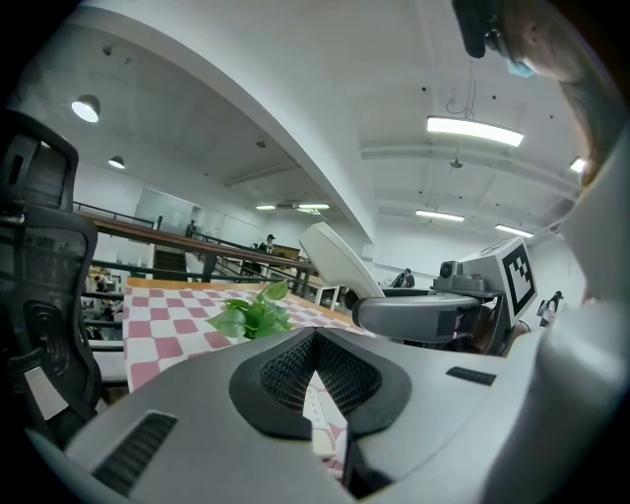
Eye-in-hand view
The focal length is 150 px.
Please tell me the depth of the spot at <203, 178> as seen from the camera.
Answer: 4.24 m
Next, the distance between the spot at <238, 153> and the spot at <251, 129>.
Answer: 1.09 m
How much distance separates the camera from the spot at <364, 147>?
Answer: 2.46 m
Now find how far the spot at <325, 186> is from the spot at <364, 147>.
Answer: 1.47 m
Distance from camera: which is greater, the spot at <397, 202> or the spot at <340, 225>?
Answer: the spot at <340, 225>
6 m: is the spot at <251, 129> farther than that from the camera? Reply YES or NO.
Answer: NO
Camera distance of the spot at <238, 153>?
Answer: 3.21 m
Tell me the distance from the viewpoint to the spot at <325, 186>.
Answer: 2.01 m
